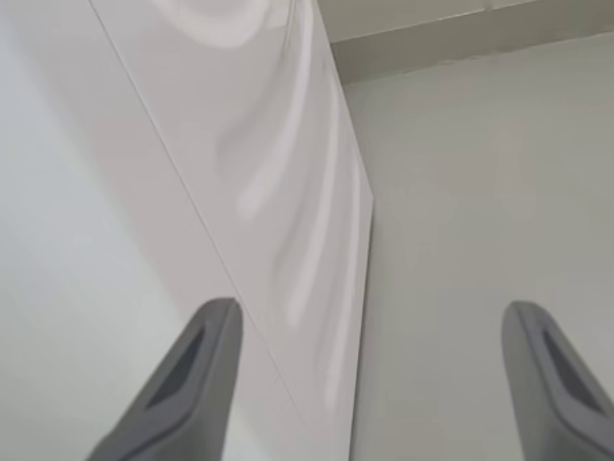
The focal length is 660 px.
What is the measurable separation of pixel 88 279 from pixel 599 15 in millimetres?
907

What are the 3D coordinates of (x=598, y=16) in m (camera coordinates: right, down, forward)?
(0.429, -0.315, 0.959)

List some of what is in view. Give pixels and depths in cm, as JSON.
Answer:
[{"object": "white washing machine", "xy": [96, 65], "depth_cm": 27.7}]

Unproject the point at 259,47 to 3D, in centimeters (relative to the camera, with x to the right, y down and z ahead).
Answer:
(-3.3, -12.7, 47.0)

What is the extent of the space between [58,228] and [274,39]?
0.27 m

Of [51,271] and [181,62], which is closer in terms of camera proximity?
[51,271]

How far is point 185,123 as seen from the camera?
0.34 metres

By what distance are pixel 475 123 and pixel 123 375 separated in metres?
0.68

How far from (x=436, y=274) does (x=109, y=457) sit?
0.63 metres

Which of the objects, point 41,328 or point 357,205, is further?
point 357,205

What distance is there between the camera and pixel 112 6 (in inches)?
11.43

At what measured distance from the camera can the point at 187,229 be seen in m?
0.33

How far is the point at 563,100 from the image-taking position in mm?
877

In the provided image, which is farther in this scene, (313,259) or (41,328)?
(313,259)

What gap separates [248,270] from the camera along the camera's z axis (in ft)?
1.30

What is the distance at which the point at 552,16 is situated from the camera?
973 mm

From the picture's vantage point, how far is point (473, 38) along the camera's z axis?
1009 millimetres

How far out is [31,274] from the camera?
0.31 meters
